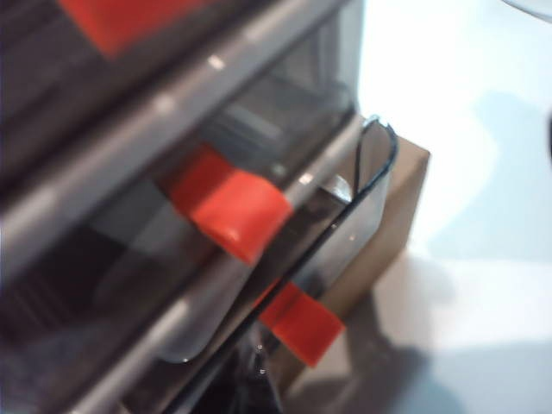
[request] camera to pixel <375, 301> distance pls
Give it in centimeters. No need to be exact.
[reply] Pixel <375, 301> sits about 24 centimeters away.
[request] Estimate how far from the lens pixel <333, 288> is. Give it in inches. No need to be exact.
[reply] I'd estimate 7 inches.
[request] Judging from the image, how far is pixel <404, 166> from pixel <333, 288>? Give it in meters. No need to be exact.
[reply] Estimated: 0.06 meters.
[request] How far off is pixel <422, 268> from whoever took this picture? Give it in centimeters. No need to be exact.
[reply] 25 centimeters from the camera.
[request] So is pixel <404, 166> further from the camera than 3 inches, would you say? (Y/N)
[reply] Y
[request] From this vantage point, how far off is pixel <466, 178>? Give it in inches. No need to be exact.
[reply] Depth: 11 inches.
